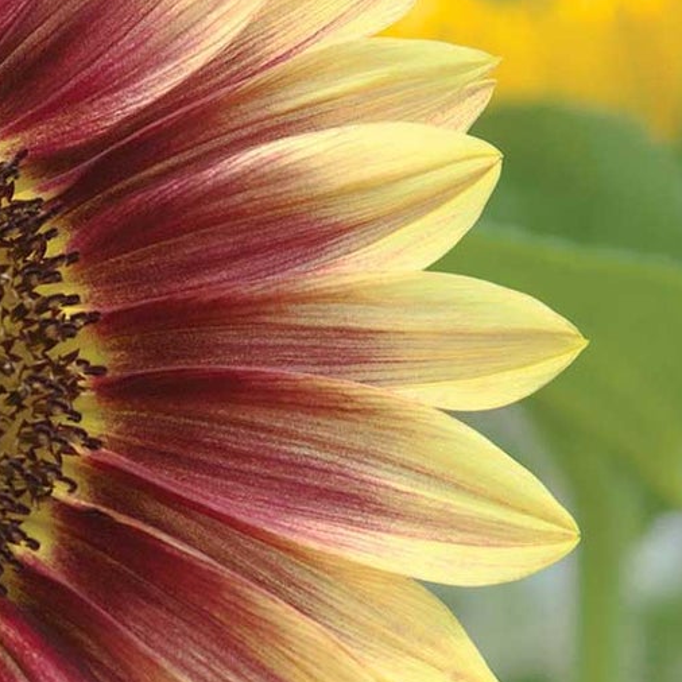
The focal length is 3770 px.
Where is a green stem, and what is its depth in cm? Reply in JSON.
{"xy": [596, 628], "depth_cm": 48.8}
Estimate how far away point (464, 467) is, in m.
0.33
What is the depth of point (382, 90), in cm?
33.5
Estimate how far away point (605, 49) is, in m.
0.55
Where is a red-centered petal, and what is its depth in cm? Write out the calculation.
Position in the image: (333, 472)
Opposite edges: (99, 406), (574, 538)
Size in pixels = sqrt((574 - 99)^2 + (538 - 406)^2) = 493 px
Actual size: about 4.4 cm
Distance from the camera = focal length * actual size / size in pixels = 3770 * 4.4 / 493 = 33.6 cm
